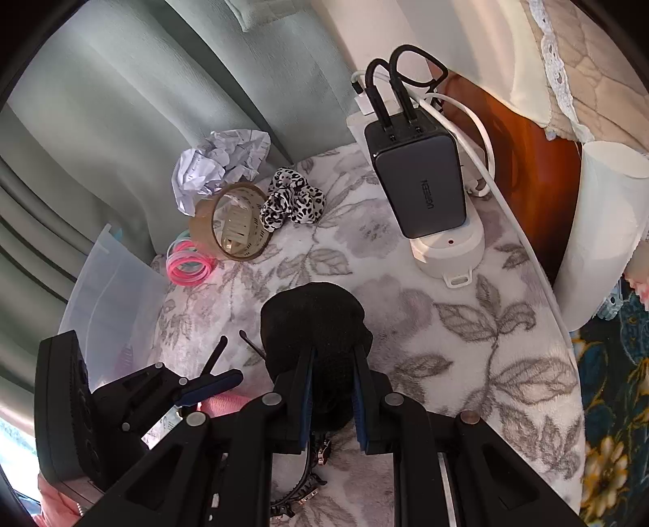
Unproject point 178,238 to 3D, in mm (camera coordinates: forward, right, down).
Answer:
(301, -206, -63)

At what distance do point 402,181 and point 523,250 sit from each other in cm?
10.1

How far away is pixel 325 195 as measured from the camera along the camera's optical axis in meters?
0.261

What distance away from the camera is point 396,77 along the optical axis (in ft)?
0.273

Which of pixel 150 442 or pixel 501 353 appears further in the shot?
pixel 150 442

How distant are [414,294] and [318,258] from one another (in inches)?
3.72

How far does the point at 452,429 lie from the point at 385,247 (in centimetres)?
14.6

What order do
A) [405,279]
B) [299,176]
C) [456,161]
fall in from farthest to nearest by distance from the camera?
1. [299,176]
2. [405,279]
3. [456,161]

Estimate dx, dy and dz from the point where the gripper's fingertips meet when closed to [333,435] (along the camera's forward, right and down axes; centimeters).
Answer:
(0.6, 0.3, 5.8)

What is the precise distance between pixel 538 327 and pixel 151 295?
19.45 inches

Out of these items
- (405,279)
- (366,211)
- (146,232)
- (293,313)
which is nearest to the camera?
(293,313)

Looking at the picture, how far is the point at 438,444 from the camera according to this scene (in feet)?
0.195

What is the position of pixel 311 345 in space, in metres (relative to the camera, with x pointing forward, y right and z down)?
(0.115, -0.007, 0.029)

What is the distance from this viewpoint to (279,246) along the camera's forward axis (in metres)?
0.257

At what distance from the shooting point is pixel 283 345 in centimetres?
12.6

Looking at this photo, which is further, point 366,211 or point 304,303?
point 366,211

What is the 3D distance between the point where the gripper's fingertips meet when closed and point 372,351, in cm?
3.8

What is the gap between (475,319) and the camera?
0.129 meters

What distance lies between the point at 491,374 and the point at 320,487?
12.4 centimetres

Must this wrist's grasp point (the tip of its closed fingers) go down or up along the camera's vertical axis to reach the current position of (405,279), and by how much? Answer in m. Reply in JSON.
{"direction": "up", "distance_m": 0.040}

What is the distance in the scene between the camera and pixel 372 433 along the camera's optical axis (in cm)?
6.4

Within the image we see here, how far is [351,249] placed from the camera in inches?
8.08

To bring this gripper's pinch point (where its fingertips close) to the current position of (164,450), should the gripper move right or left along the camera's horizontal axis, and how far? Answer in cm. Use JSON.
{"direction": "left", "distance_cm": 4.6}

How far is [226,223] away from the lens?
27.1 centimetres

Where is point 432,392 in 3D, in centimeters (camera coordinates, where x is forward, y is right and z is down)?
(12.2, 5.9, 6.1)

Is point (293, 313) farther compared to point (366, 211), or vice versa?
point (366, 211)

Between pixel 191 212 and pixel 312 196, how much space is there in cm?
13.1
